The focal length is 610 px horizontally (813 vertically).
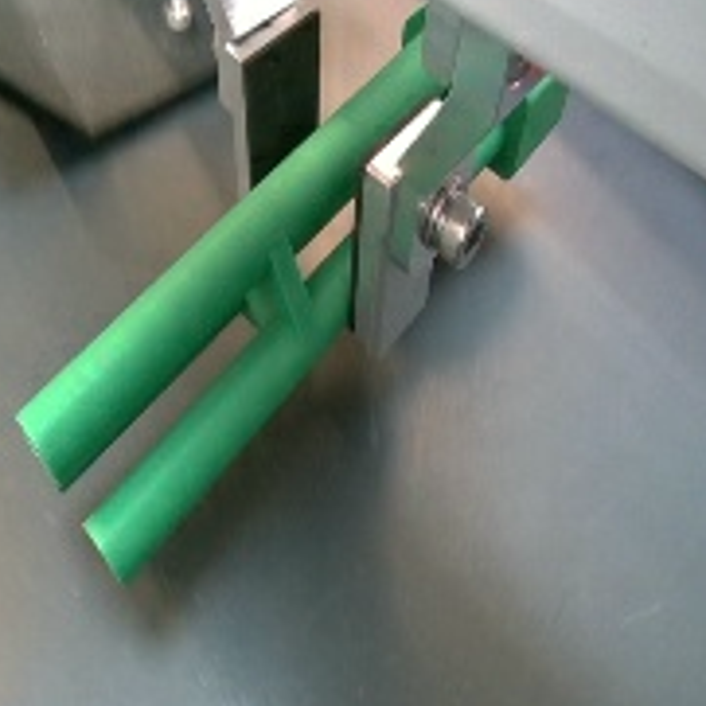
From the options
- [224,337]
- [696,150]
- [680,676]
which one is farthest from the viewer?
[224,337]

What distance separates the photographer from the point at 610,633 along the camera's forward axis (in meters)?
0.13

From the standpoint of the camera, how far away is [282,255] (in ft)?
0.43

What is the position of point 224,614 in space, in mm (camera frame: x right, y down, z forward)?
(-28, 43, 129)

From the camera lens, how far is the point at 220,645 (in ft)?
0.41

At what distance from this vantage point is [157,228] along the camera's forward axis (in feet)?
0.60

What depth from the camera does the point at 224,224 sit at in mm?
127

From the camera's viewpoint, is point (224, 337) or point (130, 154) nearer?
point (224, 337)

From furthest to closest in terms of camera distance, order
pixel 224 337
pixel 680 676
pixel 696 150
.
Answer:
pixel 224 337
pixel 680 676
pixel 696 150

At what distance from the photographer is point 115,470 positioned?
144 mm

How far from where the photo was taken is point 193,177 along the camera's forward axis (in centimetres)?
19.4

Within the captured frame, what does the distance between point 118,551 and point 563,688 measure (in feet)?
0.30

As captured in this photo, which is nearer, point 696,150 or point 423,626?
point 696,150

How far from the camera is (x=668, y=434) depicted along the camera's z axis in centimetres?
15.8

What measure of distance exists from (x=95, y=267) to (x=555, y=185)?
144 mm

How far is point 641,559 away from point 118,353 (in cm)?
11.9

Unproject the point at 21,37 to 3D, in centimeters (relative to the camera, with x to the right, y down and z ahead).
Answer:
(-11.4, -8.2, 20.2)

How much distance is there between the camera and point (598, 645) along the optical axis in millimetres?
132

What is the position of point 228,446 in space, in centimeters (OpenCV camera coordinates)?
(-2.7, 1.5, 12.8)

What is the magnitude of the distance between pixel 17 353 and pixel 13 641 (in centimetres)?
6.1

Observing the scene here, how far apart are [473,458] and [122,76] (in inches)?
6.00

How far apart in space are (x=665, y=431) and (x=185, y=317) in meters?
0.12

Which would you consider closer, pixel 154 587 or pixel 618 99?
pixel 618 99
